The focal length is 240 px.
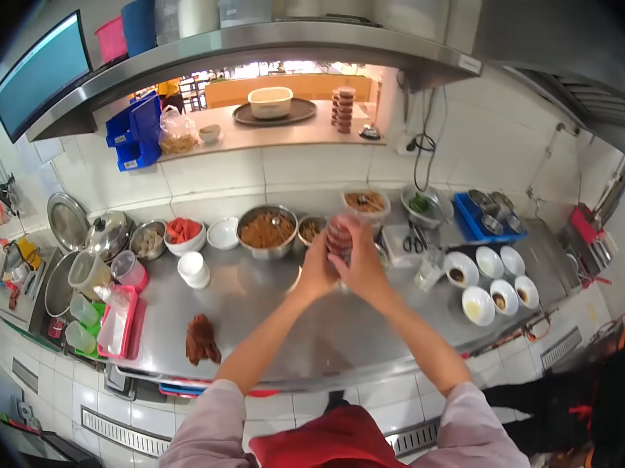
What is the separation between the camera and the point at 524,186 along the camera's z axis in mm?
1086

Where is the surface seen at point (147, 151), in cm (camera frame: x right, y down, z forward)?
(-59.5, -30.4, 67.9)

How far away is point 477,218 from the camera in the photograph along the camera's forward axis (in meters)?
0.87

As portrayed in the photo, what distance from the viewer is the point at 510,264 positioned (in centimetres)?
83.3

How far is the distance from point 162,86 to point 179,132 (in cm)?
288.8

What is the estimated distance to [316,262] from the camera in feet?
1.47

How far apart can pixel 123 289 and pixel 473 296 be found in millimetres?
1293

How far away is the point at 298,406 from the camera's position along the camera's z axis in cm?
120.7

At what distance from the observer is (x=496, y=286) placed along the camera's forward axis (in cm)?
74.6

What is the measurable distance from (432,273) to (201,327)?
776 mm

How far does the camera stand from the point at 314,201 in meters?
0.87

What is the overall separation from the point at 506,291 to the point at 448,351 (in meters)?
0.70

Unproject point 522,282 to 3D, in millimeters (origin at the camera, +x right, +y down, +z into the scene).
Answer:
(964, 210, 769)

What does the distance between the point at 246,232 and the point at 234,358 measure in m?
0.51

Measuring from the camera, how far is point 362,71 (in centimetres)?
277.0

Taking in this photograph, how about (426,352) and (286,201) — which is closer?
(426,352)

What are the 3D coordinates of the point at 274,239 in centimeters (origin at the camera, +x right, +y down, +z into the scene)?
(-12.9, 1.7, 81.5)

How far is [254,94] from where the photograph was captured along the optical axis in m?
0.95

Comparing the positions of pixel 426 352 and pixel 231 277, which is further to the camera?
pixel 231 277

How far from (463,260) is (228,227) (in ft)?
3.12
